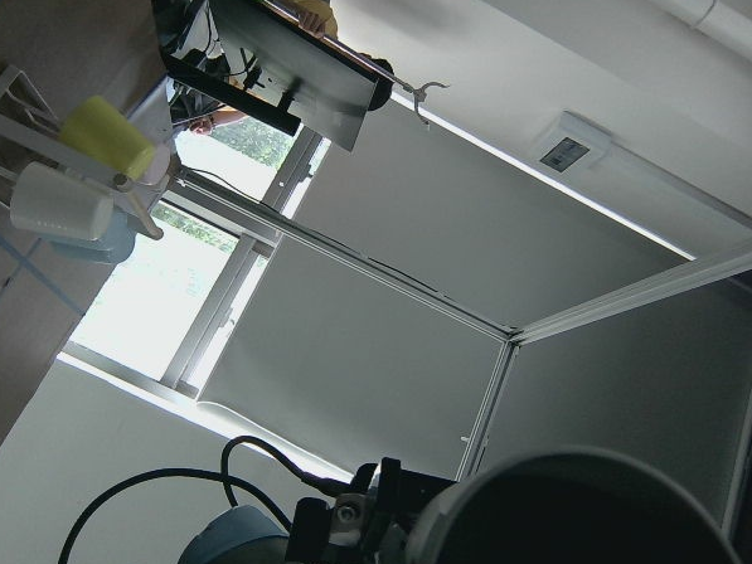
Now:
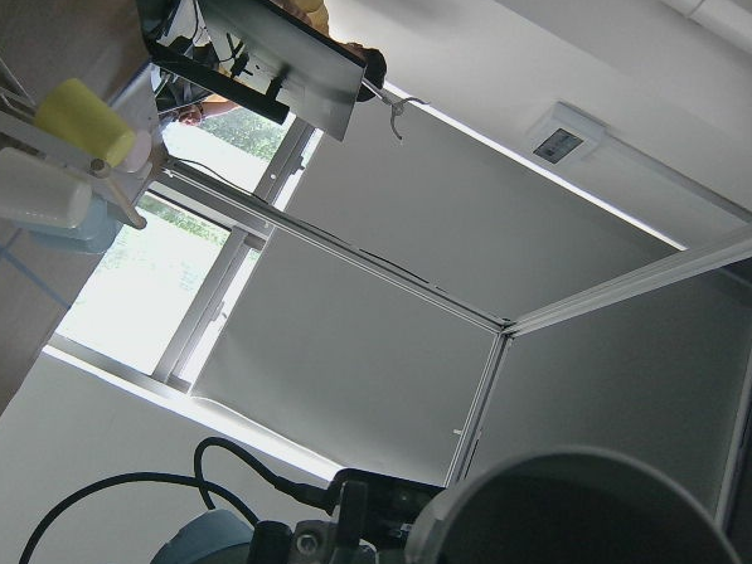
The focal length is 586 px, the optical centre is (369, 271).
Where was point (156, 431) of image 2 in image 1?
[165, 436]
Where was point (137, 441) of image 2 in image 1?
[147, 446]
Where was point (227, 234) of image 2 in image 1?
[235, 241]
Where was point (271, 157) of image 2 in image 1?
[279, 165]
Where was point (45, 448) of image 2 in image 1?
[56, 453]
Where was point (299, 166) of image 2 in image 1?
[307, 174]
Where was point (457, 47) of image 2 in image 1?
[465, 57]
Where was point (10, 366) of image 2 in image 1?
[27, 372]
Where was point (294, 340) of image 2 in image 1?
[301, 347]
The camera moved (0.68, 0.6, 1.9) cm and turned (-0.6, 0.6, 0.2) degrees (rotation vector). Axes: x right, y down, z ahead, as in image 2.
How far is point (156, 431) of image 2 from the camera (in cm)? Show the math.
Match in image 1: (165, 436)
Lens distortion: small
Without the rotation = (165, 436) rotated by (0.6, -0.6, -0.2) degrees = (159, 431)
Shift in x = 159 - 156 = 3 px, too small to triangulate
Depth by eye: about 226.2 cm
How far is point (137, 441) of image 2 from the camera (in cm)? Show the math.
Match in image 1: (147, 446)
Lens distortion: small
Without the rotation = (147, 446) rotated by (0.6, -0.6, -0.2) degrees = (141, 441)
Shift in x = 141 - 137 = 4 px, too small to triangulate
Depth by eye: about 224.3 cm
